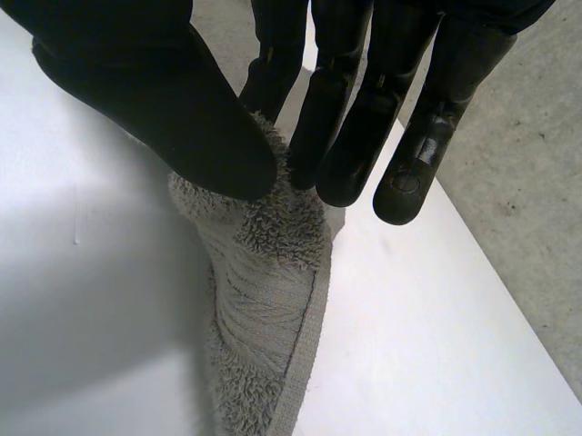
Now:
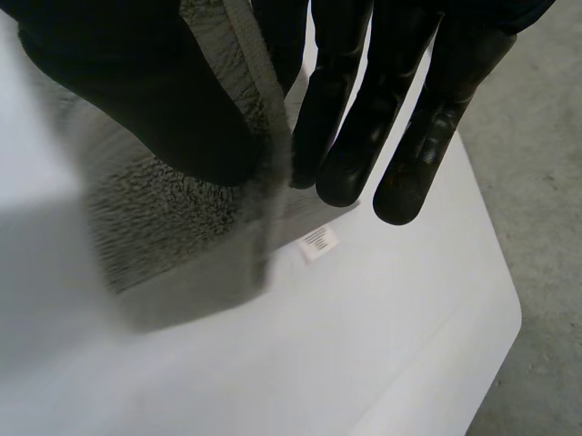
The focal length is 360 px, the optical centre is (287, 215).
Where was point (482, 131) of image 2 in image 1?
[520, 264]
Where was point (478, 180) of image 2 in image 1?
[529, 319]
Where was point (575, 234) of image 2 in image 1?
out of view
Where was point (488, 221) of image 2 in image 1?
[555, 368]
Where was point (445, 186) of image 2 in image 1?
[504, 336]
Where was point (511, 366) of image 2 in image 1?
out of view
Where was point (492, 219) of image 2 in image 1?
[558, 365]
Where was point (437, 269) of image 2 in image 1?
out of view
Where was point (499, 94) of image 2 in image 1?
[530, 226]
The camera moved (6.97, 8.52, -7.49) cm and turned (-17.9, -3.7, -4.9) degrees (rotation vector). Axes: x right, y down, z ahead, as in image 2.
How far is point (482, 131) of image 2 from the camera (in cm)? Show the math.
Same point in image 1: (520, 264)
Lens distortion: small
Corrected for the turn = (520, 264) rotated by (17.9, 3.7, 4.9) degrees = (554, 172)
Disparity in x = 554 - 482 = 72 px
Pixels from centre = 554 - 287 = 267 px
Depth = (focal length * move right - pixels from centre * move ahead) / disparity = (360 * 6.97 - 267 * (-7.49)) / 72 = (2509.2 - (-1999.83)) / 72 = 4509.03 / 72 = 62.6 cm
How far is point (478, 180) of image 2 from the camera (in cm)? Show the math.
Same point in image 1: (529, 319)
Lens distortion: small
Corrected for the turn = (529, 319) rotated by (17.9, 3.7, 4.9) degrees = (546, 227)
Disparity in x = 546 - 478 = 68 px
Pixels from centre = 546 - 287 = 259 px
Depth = (focal length * move right - pixels from centre * move ahead) / disparity = (360 * 6.97 - 259 * (-7.49)) / 68 = (2509.2 - (-1939.91)) / 68 = 4449.11 / 68 = 65.4 cm
